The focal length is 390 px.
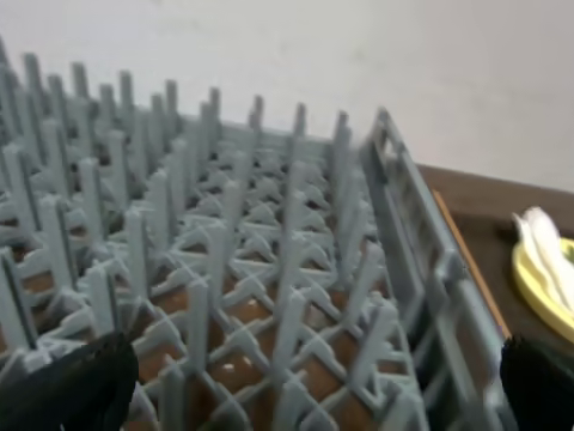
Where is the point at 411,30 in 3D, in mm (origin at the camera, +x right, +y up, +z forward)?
(169, 249, 512)

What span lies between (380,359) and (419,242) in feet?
0.318

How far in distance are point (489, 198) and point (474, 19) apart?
0.247m

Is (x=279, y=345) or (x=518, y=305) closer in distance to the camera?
(x=279, y=345)

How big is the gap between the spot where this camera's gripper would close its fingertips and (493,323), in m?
0.159

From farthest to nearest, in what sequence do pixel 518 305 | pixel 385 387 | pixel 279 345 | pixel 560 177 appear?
pixel 560 177 → pixel 518 305 → pixel 385 387 → pixel 279 345

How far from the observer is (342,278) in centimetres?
33.9

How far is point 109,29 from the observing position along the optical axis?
21.41 inches

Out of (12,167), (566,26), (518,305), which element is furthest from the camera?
(566,26)

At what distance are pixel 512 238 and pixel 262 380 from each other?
368mm

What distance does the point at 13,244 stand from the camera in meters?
0.327

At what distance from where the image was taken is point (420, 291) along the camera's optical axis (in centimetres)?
28.8

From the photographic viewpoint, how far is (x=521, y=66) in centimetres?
52.4

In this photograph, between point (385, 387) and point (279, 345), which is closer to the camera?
point (279, 345)

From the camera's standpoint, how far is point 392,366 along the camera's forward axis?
0.279 meters

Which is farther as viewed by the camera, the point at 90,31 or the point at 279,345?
the point at 90,31

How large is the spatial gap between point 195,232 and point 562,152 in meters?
0.580

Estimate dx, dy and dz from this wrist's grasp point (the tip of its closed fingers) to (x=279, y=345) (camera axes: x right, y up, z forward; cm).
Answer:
(-1.0, -4.5, 14.1)

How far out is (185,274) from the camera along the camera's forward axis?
0.317 metres

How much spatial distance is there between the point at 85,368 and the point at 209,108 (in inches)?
16.05

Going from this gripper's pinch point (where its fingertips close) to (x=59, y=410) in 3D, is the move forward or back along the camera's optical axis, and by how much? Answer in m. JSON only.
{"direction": "back", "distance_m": 0.019}

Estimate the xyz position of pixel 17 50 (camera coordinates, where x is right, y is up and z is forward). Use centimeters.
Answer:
(-37.7, 23.0, 56.7)

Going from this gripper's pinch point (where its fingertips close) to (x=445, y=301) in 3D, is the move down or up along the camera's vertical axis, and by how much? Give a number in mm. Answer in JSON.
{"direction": "down", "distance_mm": 23}

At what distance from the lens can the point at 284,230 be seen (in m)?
0.381

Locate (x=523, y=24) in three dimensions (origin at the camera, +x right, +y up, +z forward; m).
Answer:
(0.317, 0.256, 0.497)

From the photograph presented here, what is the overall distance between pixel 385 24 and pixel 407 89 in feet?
0.308

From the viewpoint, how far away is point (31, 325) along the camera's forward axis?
0.244 meters
